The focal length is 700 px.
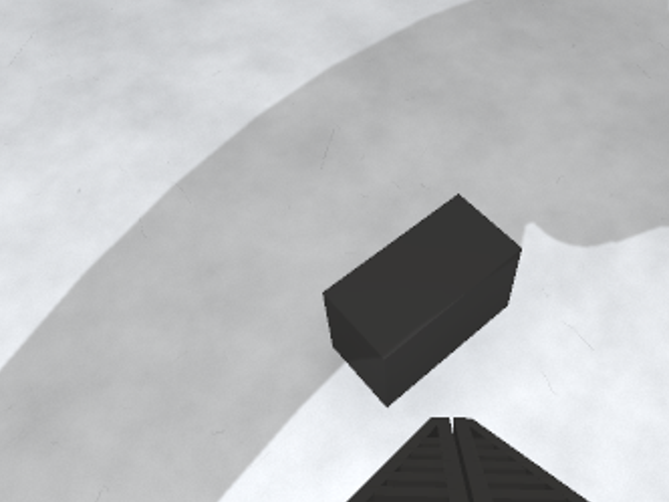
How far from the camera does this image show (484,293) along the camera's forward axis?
0.321 metres

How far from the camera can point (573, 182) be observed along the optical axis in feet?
1.313

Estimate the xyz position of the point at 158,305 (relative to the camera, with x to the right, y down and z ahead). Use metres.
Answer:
(-0.091, 0.028, 0.379)

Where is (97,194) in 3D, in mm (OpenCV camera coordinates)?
(-137, -33, 423)

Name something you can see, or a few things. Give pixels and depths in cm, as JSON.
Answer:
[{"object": "block", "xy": [422, 297], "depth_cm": 30.5}]

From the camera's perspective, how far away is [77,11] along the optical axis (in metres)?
0.519

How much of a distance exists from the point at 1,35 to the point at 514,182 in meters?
0.373

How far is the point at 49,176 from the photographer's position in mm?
434

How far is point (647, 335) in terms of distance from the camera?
13.57 inches

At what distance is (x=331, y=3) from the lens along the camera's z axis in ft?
1.659

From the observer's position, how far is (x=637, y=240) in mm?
375

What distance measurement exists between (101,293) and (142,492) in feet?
0.359

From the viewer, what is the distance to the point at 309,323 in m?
0.365
